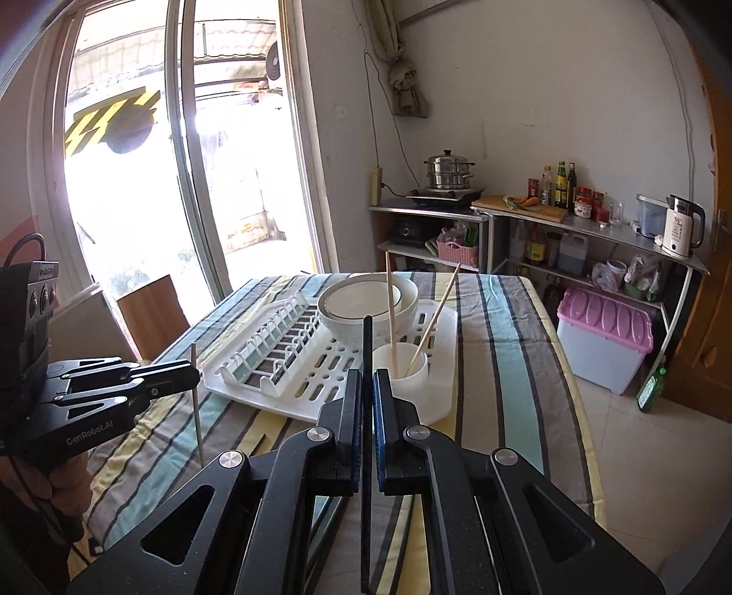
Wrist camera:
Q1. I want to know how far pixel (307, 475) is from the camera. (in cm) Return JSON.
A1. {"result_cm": 6}

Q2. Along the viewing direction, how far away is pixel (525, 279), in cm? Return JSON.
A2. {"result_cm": 59}

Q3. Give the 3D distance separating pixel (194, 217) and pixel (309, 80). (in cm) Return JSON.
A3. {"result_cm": 92}

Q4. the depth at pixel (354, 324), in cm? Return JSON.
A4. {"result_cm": 37}

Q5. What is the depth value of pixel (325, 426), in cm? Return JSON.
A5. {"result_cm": 9}

